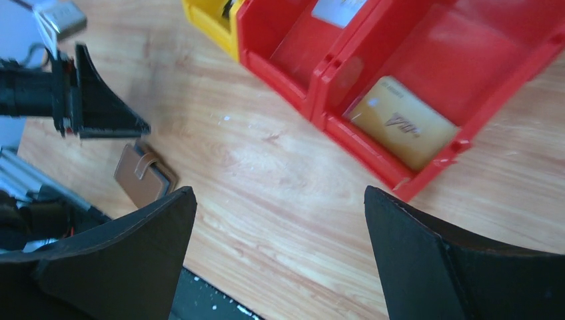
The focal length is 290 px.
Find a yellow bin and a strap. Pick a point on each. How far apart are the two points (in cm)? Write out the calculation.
Yellow bin: pixel (200, 15), depth: about 35.7 cm
Strap: pixel (150, 158), depth: about 41.2 cm
Offset in the image plane: about 20.0 cm
Depth offset = 41.2 - 35.7 = 5.5 cm
Distance = sqrt(offset in the image plane^2 + depth offset^2) = sqrt(20.0^2 + 5.5^2) = 20.7 cm
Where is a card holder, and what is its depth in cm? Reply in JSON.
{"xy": [146, 179], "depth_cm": 40.9}
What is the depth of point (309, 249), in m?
0.318
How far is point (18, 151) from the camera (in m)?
0.619
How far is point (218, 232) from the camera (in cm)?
37.4
